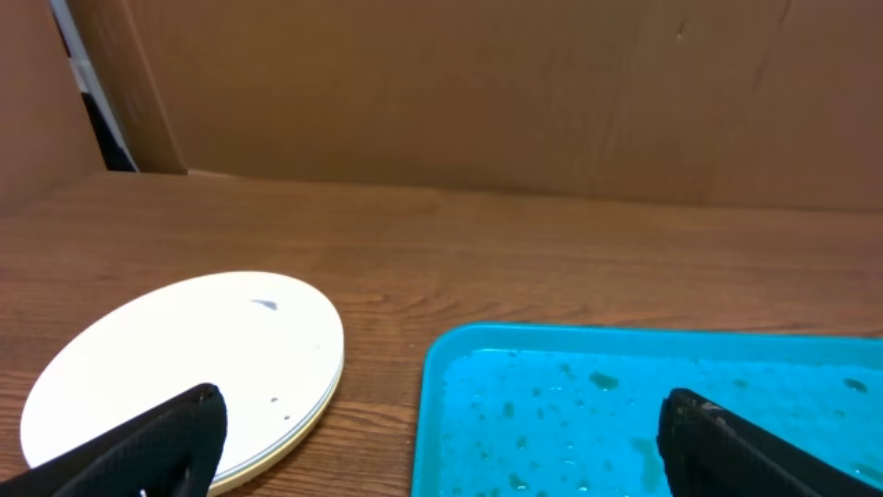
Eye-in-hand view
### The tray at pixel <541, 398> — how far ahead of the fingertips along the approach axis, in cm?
15.4 centimetres in the pointing direction.

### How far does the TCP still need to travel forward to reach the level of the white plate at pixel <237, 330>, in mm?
About 202 millimetres.

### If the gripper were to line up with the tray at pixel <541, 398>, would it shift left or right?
Right, that's it.

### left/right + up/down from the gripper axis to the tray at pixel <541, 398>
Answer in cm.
Go 6.6 centimetres right and 14.8 centimetres down.

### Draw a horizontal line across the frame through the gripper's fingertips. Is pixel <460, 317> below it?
No.

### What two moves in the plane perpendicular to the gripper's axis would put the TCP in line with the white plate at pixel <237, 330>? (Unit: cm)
Move 15.4 centimetres left and 13.0 centimetres down.

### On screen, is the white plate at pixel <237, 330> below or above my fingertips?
In the photo, the white plate at pixel <237, 330> is above the fingertips.

